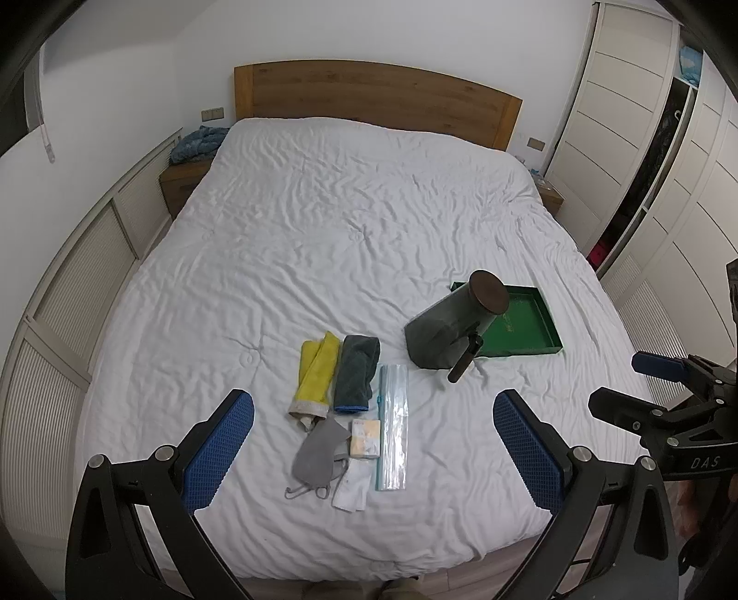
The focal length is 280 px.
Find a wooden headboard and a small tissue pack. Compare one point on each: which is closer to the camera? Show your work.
Wooden headboard: at (378, 99), depth: about 134.0 cm
Small tissue pack: at (366, 439), depth: about 48.8 cm
Comparison: 48.8 < 134.0
Closer to the camera: small tissue pack
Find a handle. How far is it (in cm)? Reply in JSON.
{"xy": [465, 360], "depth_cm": 50.2}
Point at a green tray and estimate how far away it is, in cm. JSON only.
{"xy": [531, 323], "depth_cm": 71.5}
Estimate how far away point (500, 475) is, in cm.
46.0
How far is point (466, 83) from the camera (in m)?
1.24
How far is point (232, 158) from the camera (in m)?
1.04
